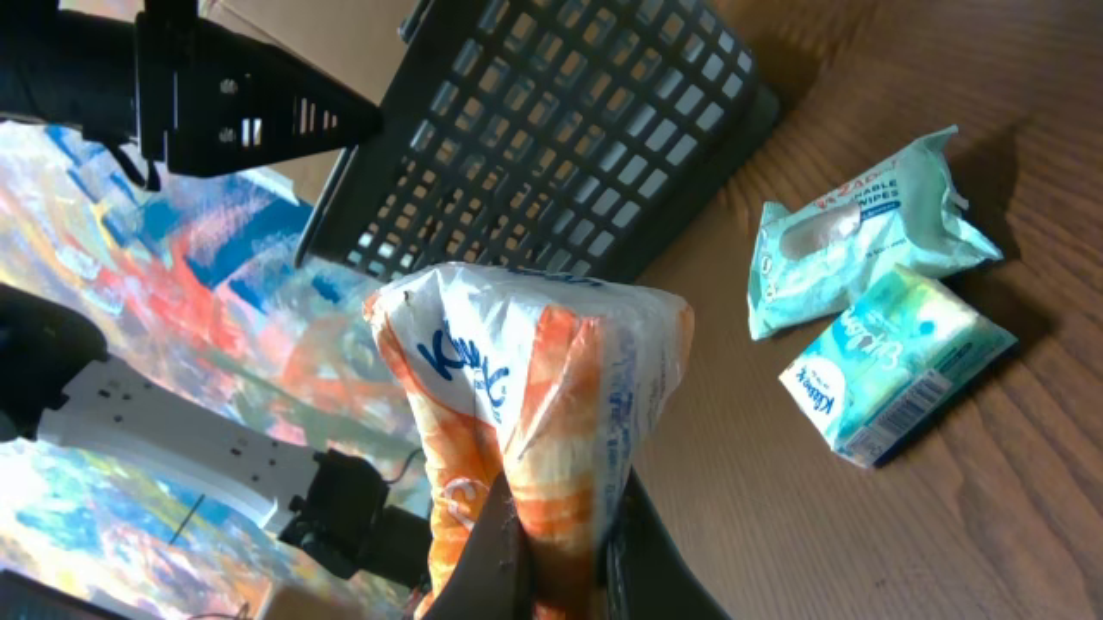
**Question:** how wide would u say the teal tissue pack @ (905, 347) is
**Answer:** 2.8 inches

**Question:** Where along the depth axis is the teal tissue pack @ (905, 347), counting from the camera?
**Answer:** 8.5 inches

